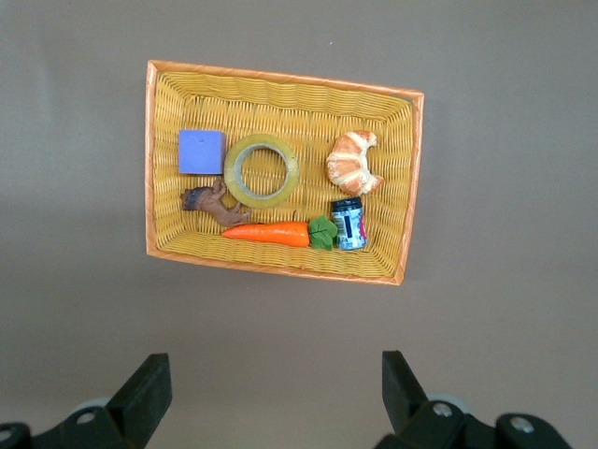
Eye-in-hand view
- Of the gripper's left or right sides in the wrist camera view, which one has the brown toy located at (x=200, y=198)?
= left
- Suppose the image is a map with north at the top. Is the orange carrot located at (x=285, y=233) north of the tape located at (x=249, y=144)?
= no
